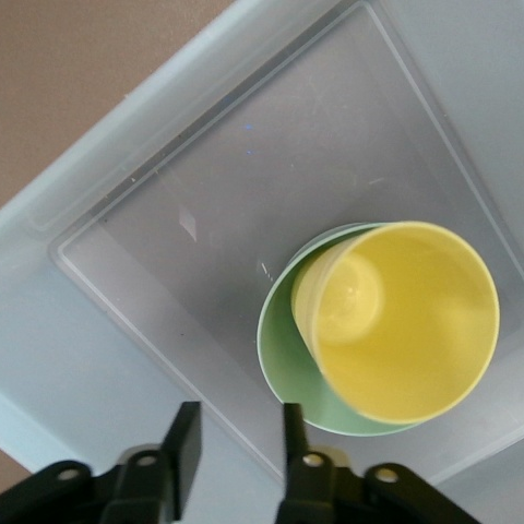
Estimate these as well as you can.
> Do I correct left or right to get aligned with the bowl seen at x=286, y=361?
Right for the bowl seen at x=286, y=361.
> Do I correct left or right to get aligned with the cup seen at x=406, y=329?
Right for the cup seen at x=406, y=329.
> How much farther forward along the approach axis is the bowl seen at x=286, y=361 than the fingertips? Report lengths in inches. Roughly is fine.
Something like 3 in.
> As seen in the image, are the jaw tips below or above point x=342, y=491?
In the image, the jaw tips are above point x=342, y=491.
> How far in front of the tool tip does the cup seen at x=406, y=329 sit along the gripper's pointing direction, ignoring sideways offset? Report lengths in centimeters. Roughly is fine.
It's 7 cm.
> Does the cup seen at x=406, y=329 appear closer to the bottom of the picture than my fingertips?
No.
